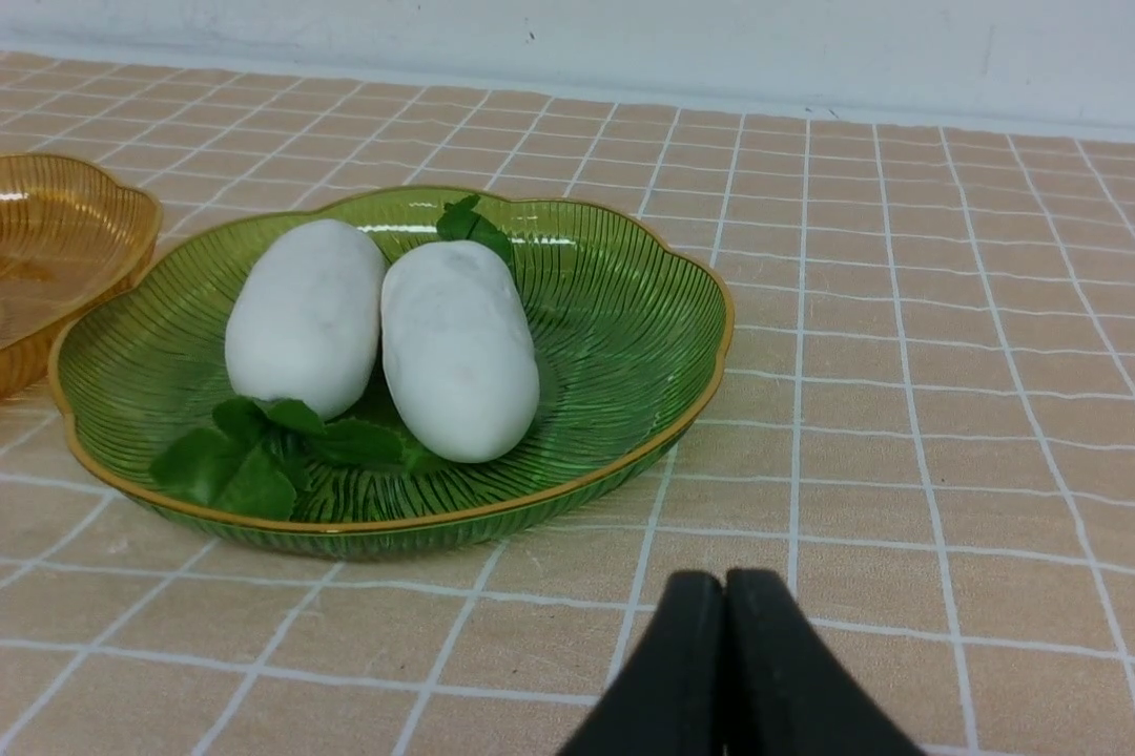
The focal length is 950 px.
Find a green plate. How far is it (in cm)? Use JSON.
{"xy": [627, 306], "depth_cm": 42.5}
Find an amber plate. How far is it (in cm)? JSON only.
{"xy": [81, 222], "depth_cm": 45.4}
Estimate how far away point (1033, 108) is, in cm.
68.4
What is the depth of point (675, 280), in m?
0.411
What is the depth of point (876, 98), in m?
0.691
